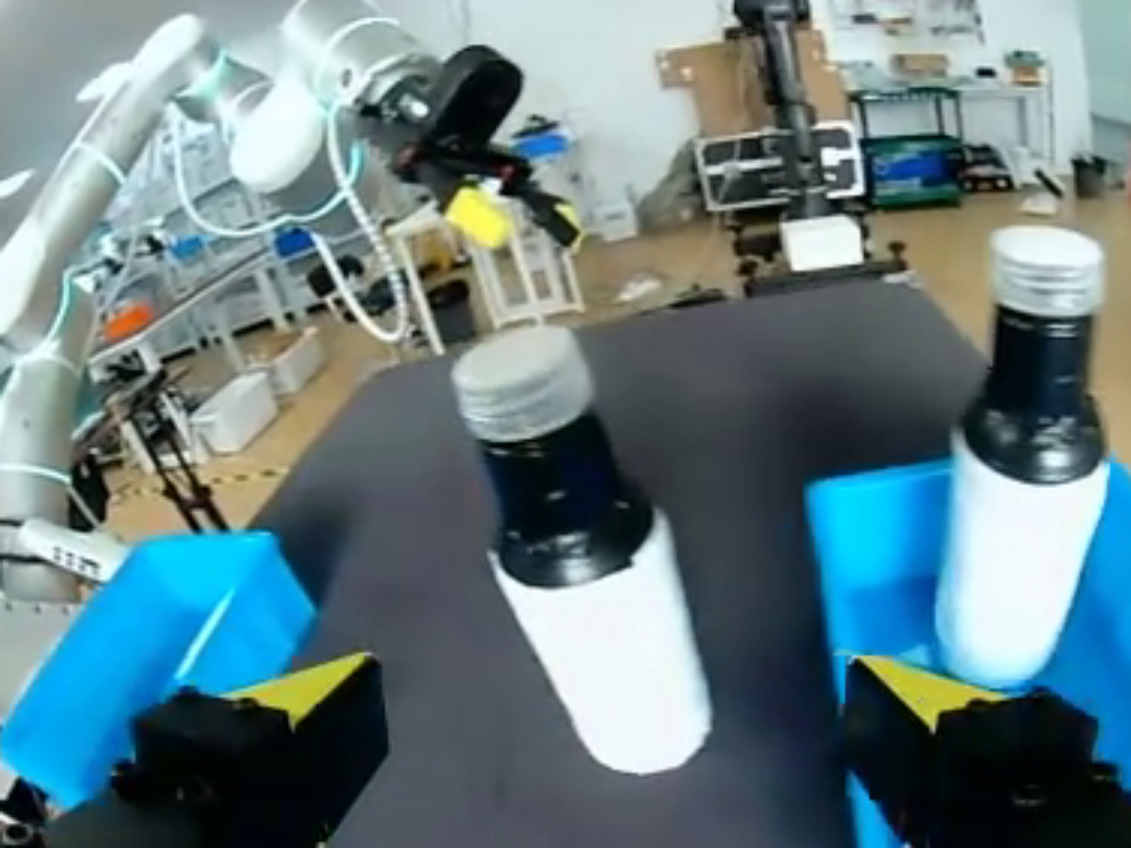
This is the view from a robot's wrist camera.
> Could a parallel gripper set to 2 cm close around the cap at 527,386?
No
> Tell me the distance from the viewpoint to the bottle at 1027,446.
Around 19.2 cm
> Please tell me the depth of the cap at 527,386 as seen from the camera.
Around 17.7 cm
